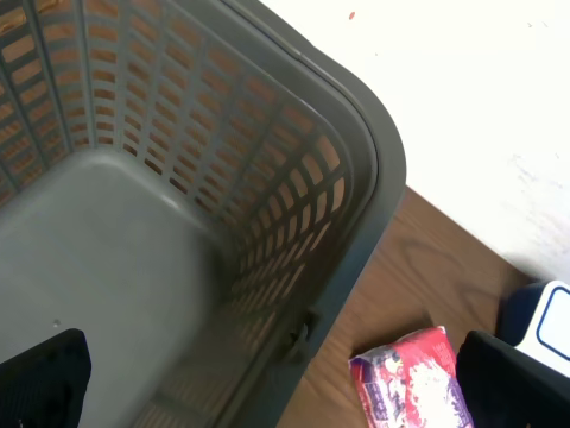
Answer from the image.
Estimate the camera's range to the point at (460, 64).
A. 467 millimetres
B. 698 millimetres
A. 467 millimetres
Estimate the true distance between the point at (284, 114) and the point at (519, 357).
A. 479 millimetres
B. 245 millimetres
B. 245 millimetres
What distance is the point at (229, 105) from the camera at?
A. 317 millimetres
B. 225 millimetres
A. 317 millimetres
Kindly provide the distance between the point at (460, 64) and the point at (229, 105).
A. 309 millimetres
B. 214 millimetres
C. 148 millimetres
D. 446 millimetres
A. 309 millimetres
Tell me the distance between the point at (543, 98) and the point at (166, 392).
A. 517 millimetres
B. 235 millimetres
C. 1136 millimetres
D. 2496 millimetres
A. 517 millimetres
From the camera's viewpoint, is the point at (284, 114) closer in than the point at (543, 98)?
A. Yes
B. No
A. Yes
